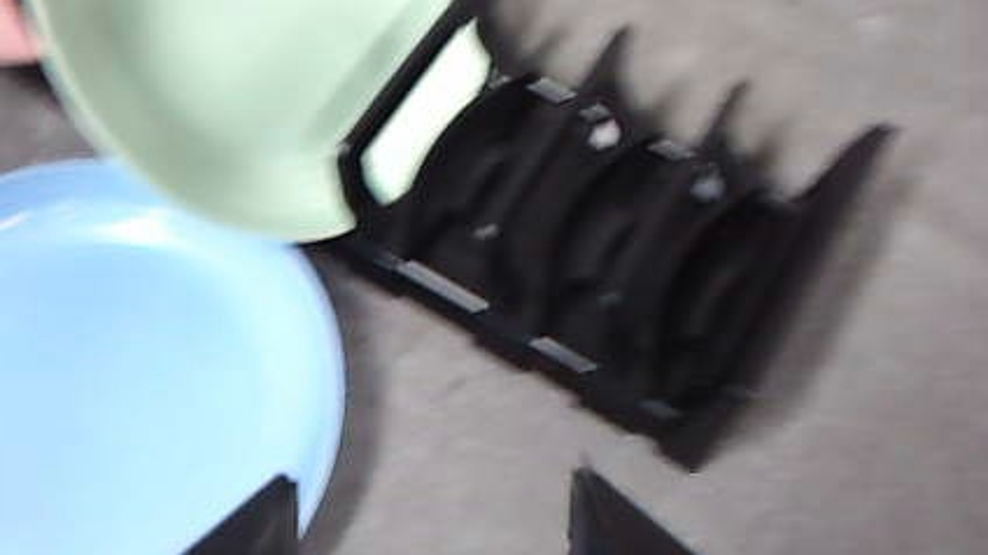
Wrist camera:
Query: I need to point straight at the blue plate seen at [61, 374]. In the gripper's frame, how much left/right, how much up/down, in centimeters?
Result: left by 13.9, down by 11.3
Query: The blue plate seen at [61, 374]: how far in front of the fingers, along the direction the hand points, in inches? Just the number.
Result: 9.9
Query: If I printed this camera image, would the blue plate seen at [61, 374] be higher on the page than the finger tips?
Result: yes
